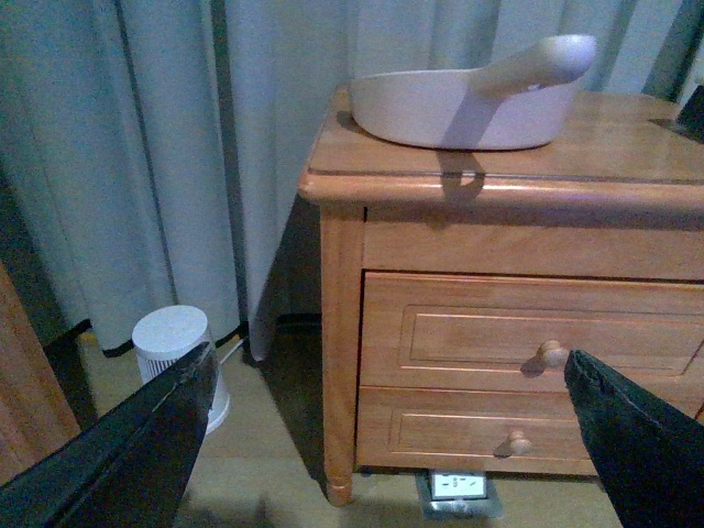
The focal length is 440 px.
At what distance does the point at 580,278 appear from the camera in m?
0.390

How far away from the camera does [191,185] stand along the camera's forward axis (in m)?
0.683

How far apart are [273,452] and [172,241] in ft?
1.249

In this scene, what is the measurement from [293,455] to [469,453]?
11.04 inches

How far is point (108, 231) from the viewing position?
0.691 metres

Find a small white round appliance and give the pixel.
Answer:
(177, 347)

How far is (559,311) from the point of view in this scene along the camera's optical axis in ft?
1.318

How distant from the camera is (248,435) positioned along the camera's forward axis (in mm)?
706

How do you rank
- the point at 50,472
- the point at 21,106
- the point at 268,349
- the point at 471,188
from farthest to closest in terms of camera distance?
the point at 268,349 → the point at 21,106 → the point at 471,188 → the point at 50,472

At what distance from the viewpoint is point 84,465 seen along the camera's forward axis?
0.065 metres

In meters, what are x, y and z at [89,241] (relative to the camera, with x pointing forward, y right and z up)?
(0.675, -0.405, 0.045)

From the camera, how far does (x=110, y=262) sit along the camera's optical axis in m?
0.710

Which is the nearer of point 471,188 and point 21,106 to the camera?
point 471,188

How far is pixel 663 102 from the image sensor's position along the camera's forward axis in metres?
0.613

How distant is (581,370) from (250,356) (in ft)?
2.704

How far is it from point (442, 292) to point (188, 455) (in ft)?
1.080

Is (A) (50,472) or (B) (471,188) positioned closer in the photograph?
(A) (50,472)

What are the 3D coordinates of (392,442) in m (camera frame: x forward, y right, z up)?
(0.523, 0.049, -0.206)
